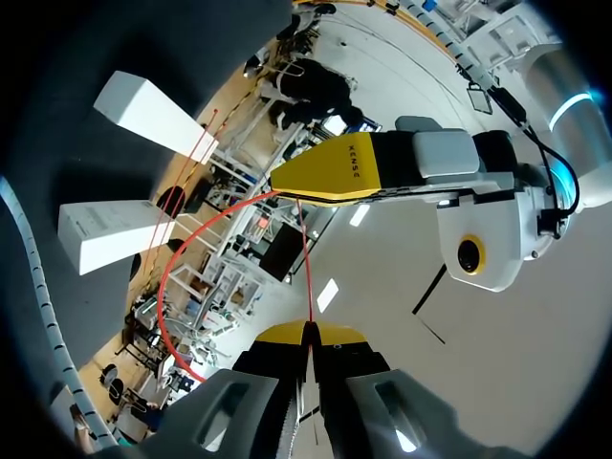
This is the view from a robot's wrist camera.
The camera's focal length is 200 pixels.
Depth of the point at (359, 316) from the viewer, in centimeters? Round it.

~255 centimeters

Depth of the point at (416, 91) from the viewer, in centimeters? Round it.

~185 centimeters

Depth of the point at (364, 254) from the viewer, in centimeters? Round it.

~349 centimeters

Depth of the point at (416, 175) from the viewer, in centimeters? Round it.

~8 centimeters

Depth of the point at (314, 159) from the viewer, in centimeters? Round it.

~9 centimeters

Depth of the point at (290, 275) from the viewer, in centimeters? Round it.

~609 centimeters

